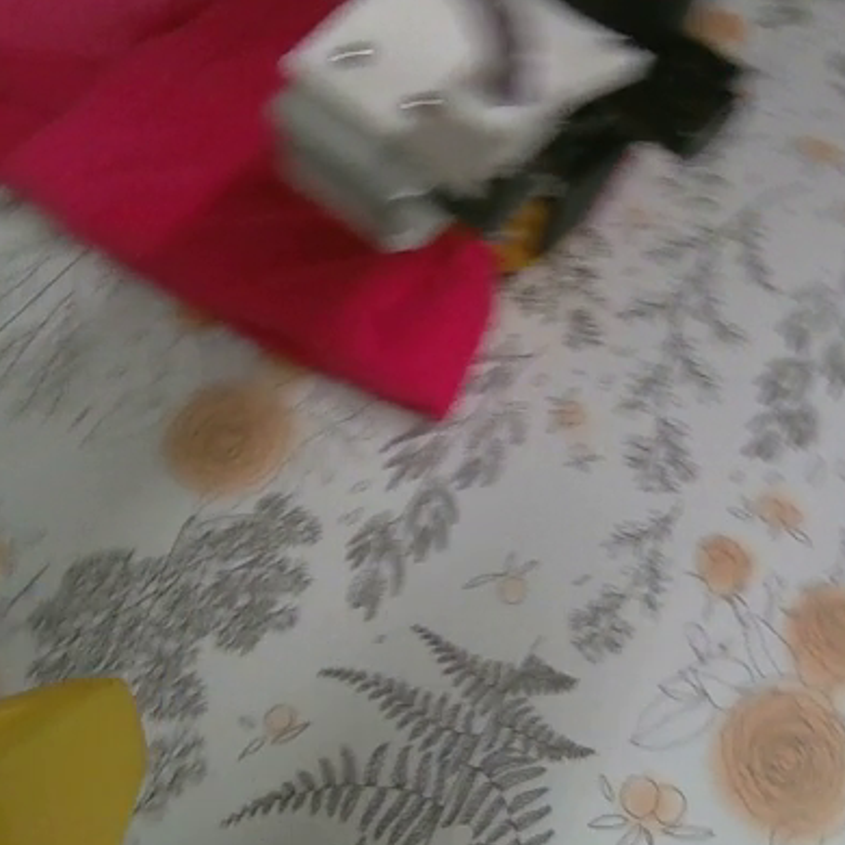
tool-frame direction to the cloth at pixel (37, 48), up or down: Up.
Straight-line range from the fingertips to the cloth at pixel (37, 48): 37.2 centimetres.
